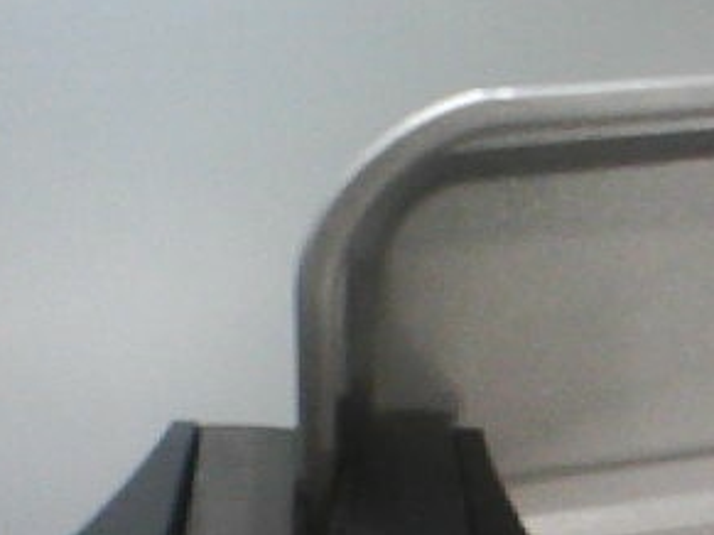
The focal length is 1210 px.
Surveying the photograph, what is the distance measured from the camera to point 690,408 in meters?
0.139

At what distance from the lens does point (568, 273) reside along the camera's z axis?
127 mm

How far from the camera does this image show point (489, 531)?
0.101 metres

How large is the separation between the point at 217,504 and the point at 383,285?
0.028 m

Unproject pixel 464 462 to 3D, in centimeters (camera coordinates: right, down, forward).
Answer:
(1.0, 1.8, 11.4)

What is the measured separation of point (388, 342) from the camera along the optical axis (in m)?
0.122

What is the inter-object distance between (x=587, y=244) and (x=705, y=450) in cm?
3.3

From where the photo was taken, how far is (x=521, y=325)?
128mm

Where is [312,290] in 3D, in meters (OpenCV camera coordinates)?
(-0.004, 0.002, 0.114)

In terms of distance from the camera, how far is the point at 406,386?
4.89 inches

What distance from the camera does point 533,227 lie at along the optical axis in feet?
0.406

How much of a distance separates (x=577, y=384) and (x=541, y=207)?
2.2 centimetres

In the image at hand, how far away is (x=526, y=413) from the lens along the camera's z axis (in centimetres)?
13.3

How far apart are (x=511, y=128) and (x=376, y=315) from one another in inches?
0.89

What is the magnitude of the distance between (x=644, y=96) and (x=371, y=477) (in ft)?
0.145

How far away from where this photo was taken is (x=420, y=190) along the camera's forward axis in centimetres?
11.7

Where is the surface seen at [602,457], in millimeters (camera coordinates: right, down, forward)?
(28, 22, 139)
